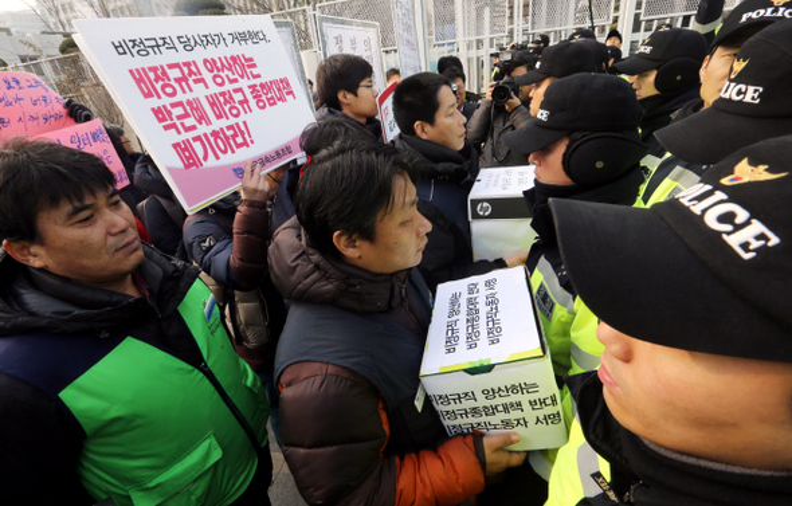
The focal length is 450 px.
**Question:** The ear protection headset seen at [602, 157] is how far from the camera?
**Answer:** It's about 36.6 inches away.

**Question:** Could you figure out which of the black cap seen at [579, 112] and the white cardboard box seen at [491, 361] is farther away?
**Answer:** It would be the black cap.

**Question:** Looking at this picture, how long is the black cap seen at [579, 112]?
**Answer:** Approximately 11.7 inches.

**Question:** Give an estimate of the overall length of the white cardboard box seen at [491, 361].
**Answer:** I'd put the white cardboard box seen at [491, 361] at 12.2 inches.

